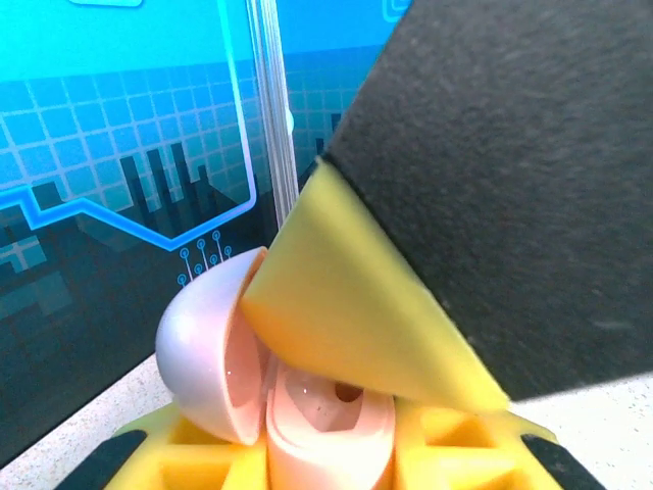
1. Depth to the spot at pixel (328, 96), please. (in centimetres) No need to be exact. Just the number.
71
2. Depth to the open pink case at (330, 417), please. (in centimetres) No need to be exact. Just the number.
6
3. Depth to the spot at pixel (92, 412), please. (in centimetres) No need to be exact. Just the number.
52
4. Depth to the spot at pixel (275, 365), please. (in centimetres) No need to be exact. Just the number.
7
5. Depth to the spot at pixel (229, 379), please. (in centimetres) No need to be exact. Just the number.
6
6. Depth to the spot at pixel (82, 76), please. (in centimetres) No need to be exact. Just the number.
48
